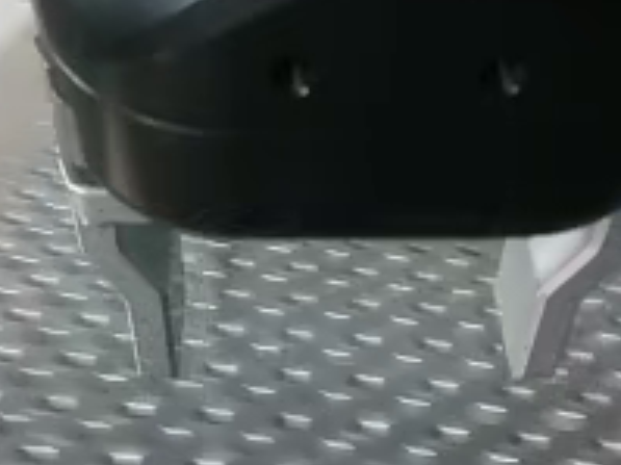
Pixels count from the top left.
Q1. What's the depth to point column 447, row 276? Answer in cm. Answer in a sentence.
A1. In camera coordinates, point column 447, row 276 has a depth of 31.0 centimetres.

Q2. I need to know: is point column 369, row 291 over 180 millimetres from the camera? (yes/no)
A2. yes

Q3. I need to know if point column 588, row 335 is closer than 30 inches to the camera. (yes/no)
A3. yes

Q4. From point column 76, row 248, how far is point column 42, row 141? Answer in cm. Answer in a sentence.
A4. The 3D distance between point column 76, row 248 and point column 42, row 141 comes to 9.5 centimetres.

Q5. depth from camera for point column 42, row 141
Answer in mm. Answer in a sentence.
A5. From the lens, point column 42, row 141 is about 389 millimetres away.

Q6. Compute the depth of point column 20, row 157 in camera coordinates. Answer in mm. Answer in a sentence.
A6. The distance from the camera to point column 20, row 157 is 373 millimetres.

